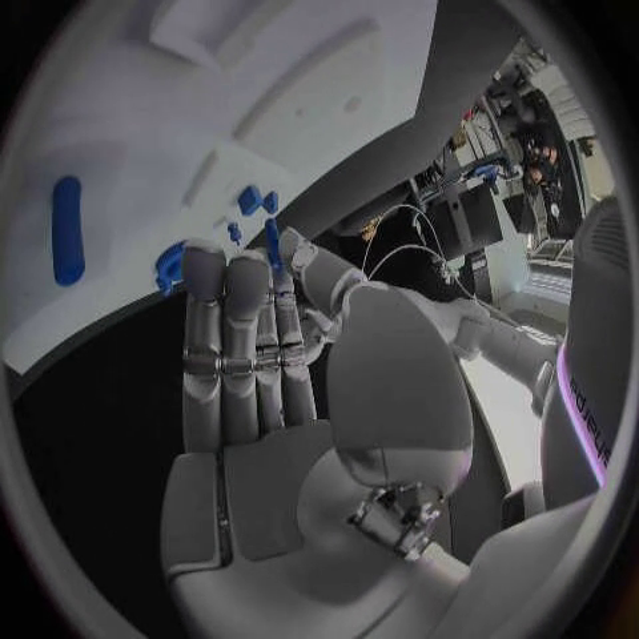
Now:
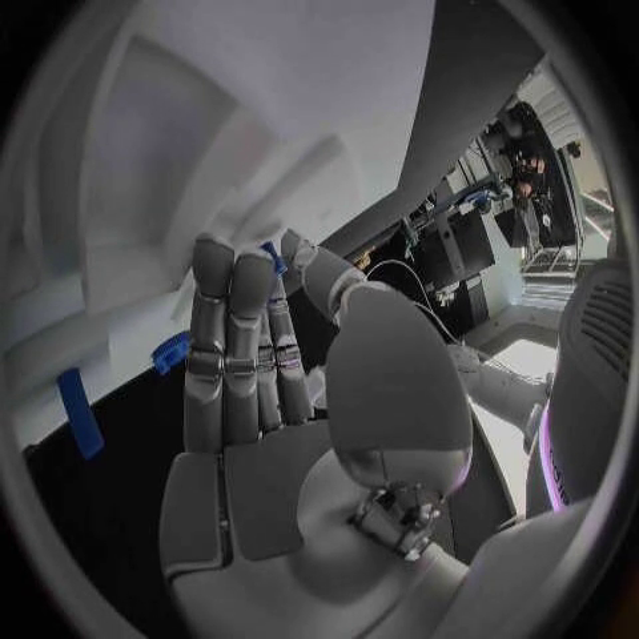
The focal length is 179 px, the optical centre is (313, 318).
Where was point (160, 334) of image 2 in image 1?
[169, 231]
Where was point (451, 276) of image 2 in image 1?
[459, 247]
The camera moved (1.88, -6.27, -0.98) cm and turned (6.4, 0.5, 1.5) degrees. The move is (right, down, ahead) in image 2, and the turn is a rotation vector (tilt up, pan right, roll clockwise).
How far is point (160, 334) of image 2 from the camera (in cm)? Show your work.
Same point in image 1: (169, 231)
Lens distortion: too large to triangulate
Depth by eye ≈ 14.5 cm
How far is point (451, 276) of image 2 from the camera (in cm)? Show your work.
Same point in image 1: (459, 247)
Lens distortion: too large to triangulate
Depth by eye ≈ 90.1 cm
